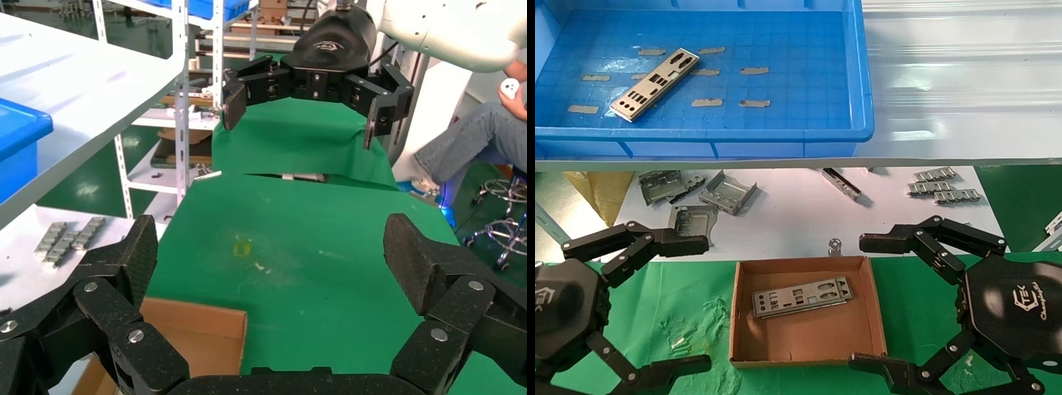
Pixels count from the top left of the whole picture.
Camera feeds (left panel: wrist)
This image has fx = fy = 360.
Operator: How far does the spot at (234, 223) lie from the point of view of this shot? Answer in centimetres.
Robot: Looks like 77.8 cm.
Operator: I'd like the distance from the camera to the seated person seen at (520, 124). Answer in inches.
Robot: Depth: 68.4 in.
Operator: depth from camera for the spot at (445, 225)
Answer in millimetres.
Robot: 834 mm.
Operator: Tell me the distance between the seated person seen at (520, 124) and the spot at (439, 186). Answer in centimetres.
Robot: Roughly 45.6 cm in a straight line.
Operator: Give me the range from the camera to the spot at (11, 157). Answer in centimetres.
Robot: It's about 30.1 cm away.
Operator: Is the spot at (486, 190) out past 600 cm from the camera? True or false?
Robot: false
